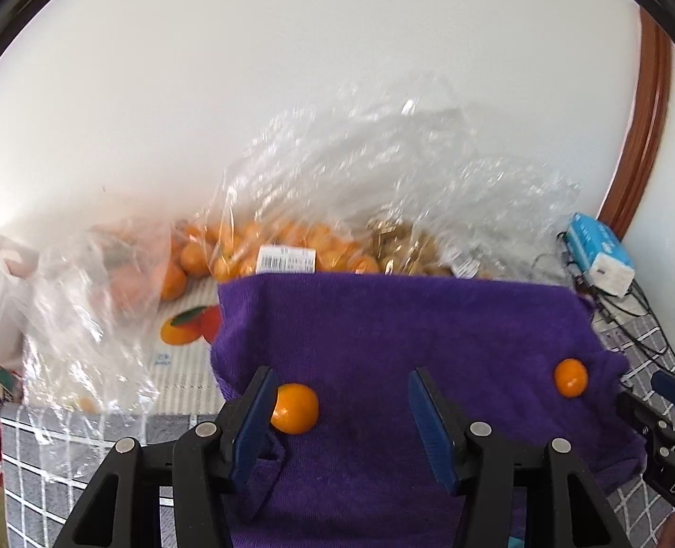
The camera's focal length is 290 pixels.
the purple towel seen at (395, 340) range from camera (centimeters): 23.2
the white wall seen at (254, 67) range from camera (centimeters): 23.1
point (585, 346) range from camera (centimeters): 20.2
